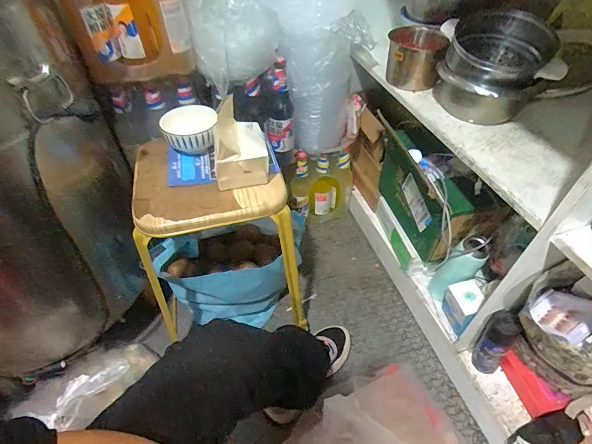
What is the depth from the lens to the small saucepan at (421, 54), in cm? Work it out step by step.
Opposite edges: (416, 25), (416, 92)
Real size parallel to the image plane ≈ 15.3 cm
Size in pixels = 92 − 25 = 67 px
Focal length ≈ 350 px
Distance = focal length × real size ÷ size in pixels = 350 × 15.3 ÷ 67 = 79.9 cm
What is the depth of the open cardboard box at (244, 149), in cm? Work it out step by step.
Opposite edges: (232, 94), (234, 189)
Real size parallel to the image plane ≈ 17.0 cm
Size in pixels = √((234 − 232)² + (189 − 94)²) = 95 px
Distance = focal length × real size ÷ size in pixels = 350 × 17.0 ÷ 95 = 62.6 cm
